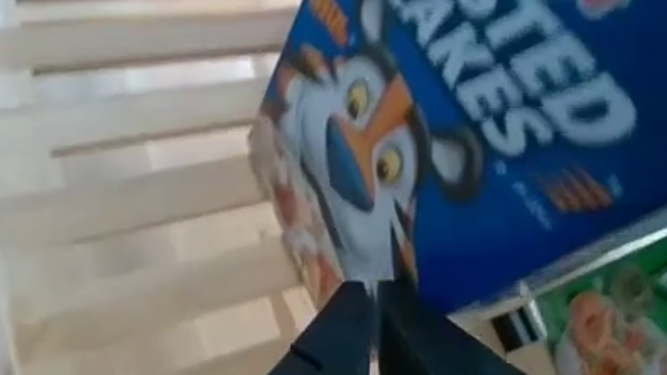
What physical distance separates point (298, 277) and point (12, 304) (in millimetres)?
70

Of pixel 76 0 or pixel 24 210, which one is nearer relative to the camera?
pixel 24 210

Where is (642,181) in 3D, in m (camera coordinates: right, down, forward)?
(0.039, -0.001, 0.069)

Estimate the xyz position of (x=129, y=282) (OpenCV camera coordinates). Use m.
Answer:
(-0.051, 0.024, 0.135)

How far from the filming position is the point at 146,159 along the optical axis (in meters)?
0.152

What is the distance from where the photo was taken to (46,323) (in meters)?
0.125

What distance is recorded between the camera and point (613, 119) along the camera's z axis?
0.070 meters

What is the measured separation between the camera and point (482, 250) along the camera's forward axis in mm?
89

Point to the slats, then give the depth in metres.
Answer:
[115, 124], 0.154 metres

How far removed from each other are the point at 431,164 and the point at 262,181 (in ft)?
0.230

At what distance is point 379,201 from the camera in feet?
0.350

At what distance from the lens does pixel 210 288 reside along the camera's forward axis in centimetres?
14.1

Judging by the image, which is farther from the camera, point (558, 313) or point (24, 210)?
point (558, 313)

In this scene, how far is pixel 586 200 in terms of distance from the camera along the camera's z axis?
0.075m

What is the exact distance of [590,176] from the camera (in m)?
0.073

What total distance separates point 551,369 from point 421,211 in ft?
0.311

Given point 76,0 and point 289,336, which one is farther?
point 76,0
